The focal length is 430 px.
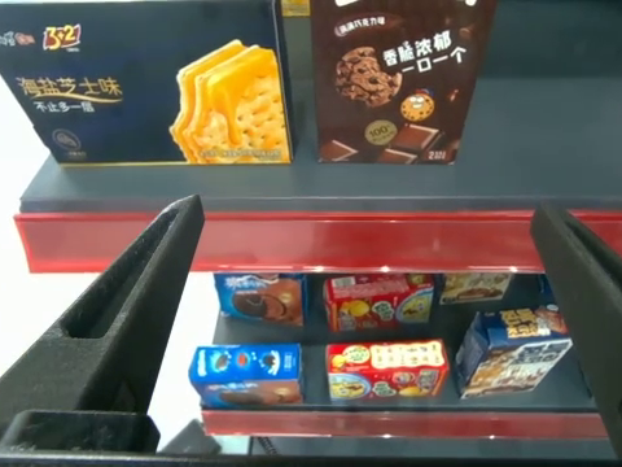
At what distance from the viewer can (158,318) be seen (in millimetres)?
100

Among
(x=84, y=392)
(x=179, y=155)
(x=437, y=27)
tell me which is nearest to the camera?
(x=84, y=392)

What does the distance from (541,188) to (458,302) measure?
42.3 cm

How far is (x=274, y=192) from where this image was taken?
0.273m

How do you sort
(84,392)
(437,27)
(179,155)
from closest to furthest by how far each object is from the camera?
(84,392) → (437,27) → (179,155)

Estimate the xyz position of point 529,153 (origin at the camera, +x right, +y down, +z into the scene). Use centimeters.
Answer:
(15.2, -5.6, 28.6)

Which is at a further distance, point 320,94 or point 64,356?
point 320,94

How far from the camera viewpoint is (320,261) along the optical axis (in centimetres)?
28.4

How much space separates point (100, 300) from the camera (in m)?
0.090

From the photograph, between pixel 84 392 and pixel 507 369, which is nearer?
pixel 84 392

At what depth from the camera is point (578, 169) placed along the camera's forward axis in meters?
0.274

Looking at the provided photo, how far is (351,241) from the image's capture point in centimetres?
27.3

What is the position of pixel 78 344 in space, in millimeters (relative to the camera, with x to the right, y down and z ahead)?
(-42, 20, 78)

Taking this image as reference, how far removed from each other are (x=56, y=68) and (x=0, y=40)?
0.029 metres

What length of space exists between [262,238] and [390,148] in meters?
0.104

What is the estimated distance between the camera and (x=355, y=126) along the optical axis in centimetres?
27.2

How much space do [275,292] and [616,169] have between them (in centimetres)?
45.7

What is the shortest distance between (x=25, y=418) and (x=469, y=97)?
25.7 centimetres

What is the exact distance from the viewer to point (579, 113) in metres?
0.312

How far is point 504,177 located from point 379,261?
100 millimetres

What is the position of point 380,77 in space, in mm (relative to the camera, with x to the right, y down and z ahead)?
(41, -91, 246)

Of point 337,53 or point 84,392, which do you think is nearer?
point 84,392

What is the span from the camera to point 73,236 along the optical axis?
28.8 cm
